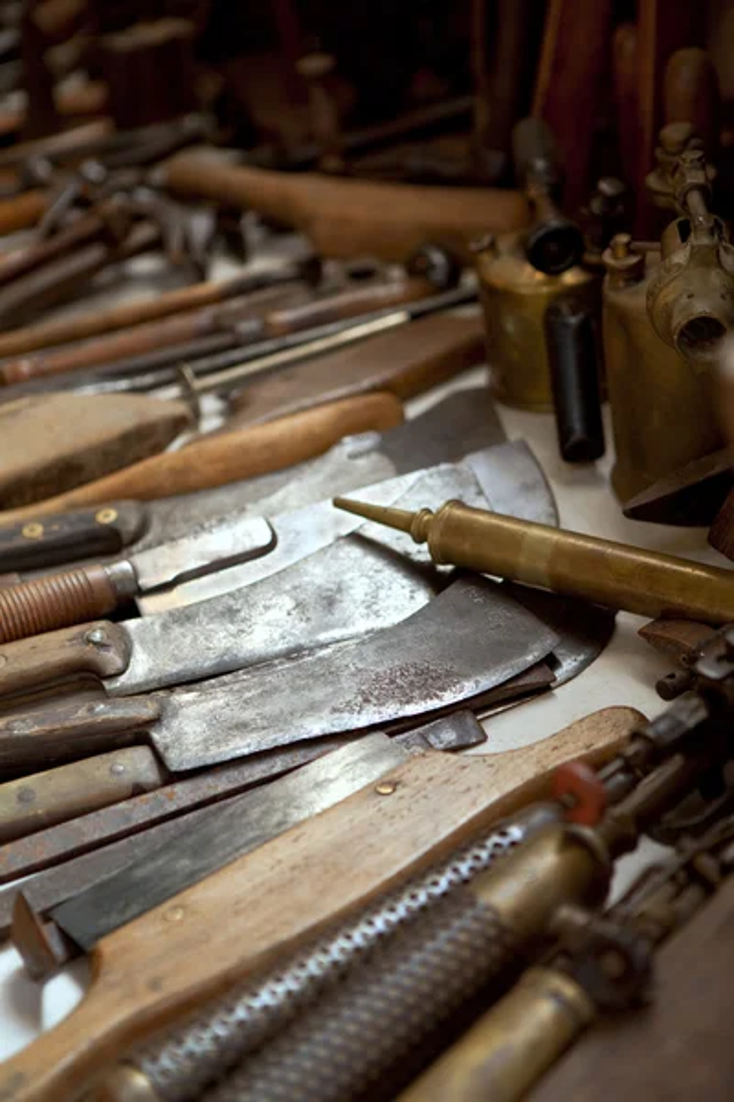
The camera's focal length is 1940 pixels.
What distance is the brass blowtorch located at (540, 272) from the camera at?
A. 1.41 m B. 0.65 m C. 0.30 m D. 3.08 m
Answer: A. 1.41 m
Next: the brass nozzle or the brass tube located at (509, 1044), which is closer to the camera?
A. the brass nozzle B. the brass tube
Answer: B. the brass tube
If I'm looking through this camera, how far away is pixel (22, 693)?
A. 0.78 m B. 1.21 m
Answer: B. 1.21 m
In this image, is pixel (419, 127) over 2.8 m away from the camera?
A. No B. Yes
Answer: A. No
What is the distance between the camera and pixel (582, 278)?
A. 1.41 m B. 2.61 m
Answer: A. 1.41 m
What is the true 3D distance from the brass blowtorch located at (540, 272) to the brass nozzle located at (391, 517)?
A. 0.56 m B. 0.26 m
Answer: B. 0.26 m
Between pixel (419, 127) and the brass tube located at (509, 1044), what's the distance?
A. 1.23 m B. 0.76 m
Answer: A. 1.23 m
